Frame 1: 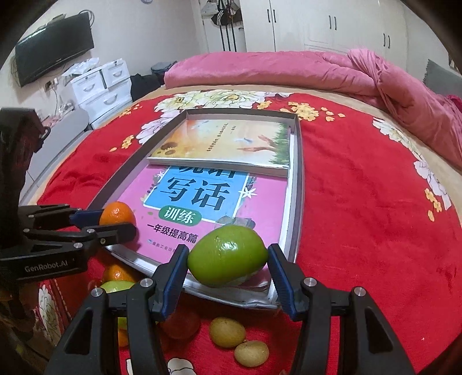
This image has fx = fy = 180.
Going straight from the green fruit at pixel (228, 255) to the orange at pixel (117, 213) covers 121 mm.
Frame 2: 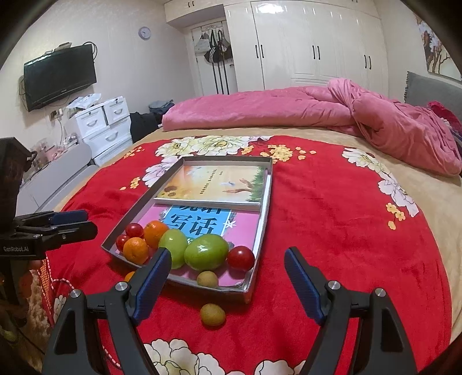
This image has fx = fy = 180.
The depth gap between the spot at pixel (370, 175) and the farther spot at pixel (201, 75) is 2458 mm.
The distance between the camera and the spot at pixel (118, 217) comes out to 329 mm.
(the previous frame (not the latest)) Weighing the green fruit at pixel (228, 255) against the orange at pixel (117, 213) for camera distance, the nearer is the green fruit.
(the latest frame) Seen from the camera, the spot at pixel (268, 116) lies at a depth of 651 mm.
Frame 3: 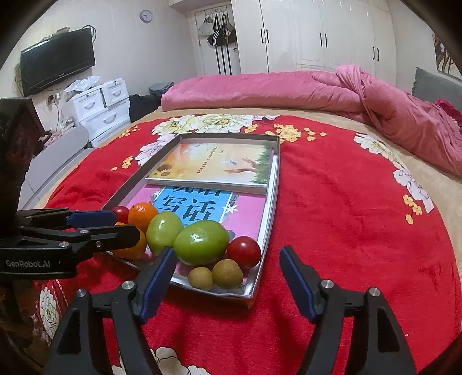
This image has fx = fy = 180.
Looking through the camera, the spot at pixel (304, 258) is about 162 mm away.
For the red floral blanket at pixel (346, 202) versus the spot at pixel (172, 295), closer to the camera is the spot at pixel (172, 295).
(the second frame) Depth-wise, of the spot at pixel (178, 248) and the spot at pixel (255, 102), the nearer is the spot at pixel (178, 248).
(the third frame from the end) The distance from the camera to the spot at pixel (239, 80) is 548 mm.
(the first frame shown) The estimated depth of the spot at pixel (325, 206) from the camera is 168 mm.
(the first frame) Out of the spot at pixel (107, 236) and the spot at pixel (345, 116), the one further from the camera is the spot at pixel (345, 116).
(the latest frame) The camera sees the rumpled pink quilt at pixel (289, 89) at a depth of 562 mm.
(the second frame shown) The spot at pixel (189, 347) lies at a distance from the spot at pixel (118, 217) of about 302 mm.
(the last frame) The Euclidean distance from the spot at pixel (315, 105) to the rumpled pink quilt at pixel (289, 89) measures 121 mm.
